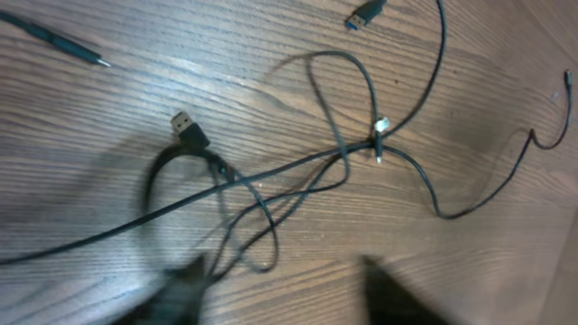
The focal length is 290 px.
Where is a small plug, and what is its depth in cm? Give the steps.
Pixel: (195, 141)
Edges: (177, 115), (200, 149)
Apparent size = sqrt((200 - 177)^2 + (149 - 115)^2) = 41 px
Physical size: about 3.0 cm
Depth = focal length * physical size / apparent size = 290 * 3.0 / 41 = 21.2 cm
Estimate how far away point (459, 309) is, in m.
0.52
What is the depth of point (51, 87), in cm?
17.2
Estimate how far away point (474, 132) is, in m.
0.42
